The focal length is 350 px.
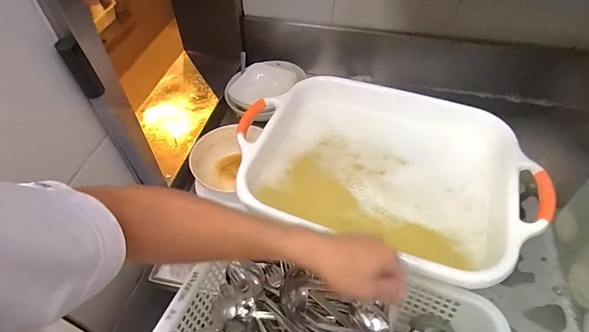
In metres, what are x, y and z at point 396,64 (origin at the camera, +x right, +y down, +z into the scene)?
(0.279, -0.278, 0.961)

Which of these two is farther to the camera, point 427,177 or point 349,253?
point 427,177

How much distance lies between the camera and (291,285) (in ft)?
1.573

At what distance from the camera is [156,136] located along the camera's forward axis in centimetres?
79.3

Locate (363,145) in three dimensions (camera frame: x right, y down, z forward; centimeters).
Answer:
(13.2, -3.9, 67.3)

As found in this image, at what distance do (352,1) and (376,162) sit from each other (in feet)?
1.443

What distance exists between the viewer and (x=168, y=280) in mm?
633

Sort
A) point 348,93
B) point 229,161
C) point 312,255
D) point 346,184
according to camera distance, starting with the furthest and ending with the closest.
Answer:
1. point 229,161
2. point 348,93
3. point 346,184
4. point 312,255

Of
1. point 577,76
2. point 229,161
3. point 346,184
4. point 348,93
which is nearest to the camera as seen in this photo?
point 346,184

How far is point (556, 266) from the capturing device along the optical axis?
0.647 meters

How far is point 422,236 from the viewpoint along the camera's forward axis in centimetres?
55.5

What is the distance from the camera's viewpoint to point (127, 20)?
2287mm

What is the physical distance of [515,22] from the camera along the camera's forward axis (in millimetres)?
825

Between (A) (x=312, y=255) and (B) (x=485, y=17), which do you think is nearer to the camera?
(A) (x=312, y=255)

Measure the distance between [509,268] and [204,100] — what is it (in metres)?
0.706

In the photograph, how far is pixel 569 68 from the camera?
86.1 cm

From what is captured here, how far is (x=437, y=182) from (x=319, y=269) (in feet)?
1.099

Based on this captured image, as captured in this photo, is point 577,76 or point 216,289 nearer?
point 216,289

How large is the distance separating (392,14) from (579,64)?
46.7cm

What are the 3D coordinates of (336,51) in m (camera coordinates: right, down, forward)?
(0.114, -0.313, 0.960)

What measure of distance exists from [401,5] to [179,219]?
75.3 cm

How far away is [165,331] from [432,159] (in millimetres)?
512

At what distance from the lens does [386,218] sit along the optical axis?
57.7 cm
